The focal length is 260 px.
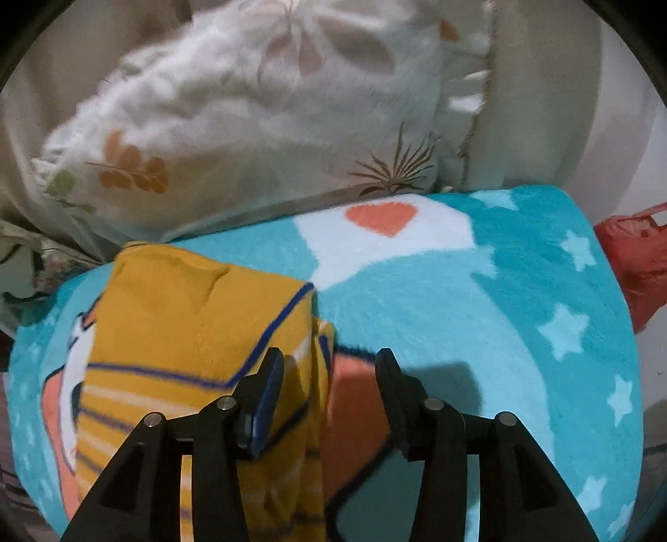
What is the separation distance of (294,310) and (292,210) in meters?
0.118

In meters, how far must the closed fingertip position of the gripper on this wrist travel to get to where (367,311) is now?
0.052

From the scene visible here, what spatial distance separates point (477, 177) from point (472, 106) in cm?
8.9

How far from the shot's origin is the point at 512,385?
5.01 inches

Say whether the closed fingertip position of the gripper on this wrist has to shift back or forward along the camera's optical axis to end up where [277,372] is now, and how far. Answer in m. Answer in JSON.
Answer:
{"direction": "back", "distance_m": 0.028}

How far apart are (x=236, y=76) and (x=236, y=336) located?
165mm

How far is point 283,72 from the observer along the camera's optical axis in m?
0.120

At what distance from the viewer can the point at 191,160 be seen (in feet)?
0.524

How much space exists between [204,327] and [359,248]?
12.6 centimetres

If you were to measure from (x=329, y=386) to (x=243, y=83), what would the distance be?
0.647 ft

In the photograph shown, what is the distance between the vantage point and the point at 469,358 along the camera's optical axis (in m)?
0.142

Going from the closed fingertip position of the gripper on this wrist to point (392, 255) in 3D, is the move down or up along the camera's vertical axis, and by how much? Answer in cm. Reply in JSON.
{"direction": "up", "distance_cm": 5.9}

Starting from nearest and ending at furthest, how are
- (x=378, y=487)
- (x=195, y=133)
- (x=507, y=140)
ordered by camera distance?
(x=378, y=487) < (x=195, y=133) < (x=507, y=140)

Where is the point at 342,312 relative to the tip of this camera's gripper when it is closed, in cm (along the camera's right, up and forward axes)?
(0.8, 1.8, 4.4)

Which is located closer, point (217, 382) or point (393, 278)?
point (217, 382)

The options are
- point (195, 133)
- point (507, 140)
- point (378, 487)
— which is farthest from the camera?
point (507, 140)

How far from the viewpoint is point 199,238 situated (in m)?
0.236

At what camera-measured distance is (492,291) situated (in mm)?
162

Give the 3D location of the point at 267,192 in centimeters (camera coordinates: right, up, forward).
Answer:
(-5.3, 7.9, 20.6)

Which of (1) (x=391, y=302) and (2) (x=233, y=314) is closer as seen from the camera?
(2) (x=233, y=314)

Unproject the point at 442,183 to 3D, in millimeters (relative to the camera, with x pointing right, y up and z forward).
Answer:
(120, 108, 238)

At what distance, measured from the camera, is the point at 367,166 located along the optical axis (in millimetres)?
198

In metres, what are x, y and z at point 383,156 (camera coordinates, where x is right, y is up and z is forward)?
(0.045, 0.106, 0.191)

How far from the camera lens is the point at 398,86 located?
135 mm

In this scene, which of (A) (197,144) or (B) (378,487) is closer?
(B) (378,487)

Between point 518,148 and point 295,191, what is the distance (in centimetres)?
23.8

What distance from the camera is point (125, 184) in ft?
0.530
